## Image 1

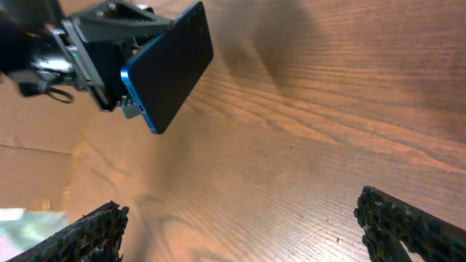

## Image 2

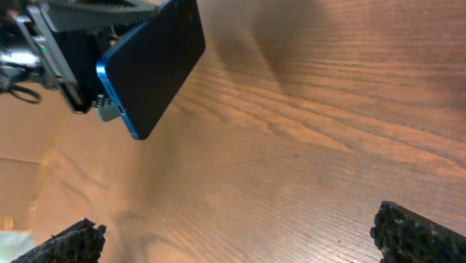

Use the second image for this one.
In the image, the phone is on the left.
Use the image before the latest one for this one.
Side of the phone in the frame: left.
